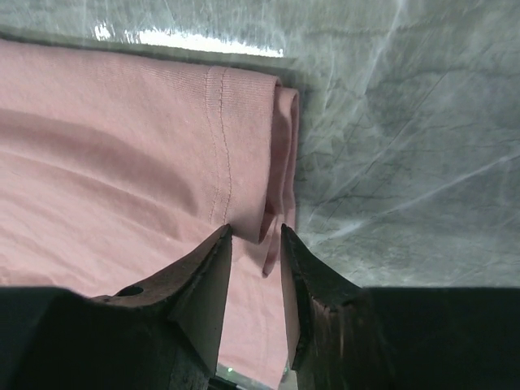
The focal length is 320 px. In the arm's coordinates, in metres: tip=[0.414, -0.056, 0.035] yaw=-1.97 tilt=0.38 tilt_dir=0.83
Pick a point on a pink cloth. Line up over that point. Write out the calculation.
Pink cloth: pixel (131, 154)
Spot straight below the gripper: (261, 220)
Gap right in the image ~ -0.075 m
Gap up in the image ~ 0.017 m
Image right, in the arm's axes = (cos(yaw), sin(yaw)) = (cos(-1.97), sin(-1.97)) = (-0.389, -0.921)
Image up, in the arm's axes = (-sin(yaw), cos(yaw)) = (0.921, -0.389)
Move = gap right * image right + gap up * image up = -0.075 * (-0.389, -0.921) + 0.017 * (0.921, -0.389) = (0.045, 0.062) m
Target = tip + move = (0.414, -0.056) + (0.045, 0.062) = (0.459, 0.006) m
Distance to move = sqrt(0.045**2 + 0.062**2) = 0.077 m
Lined up to begin with (within 0.02 m)? 0.077 >= 0.02, so no
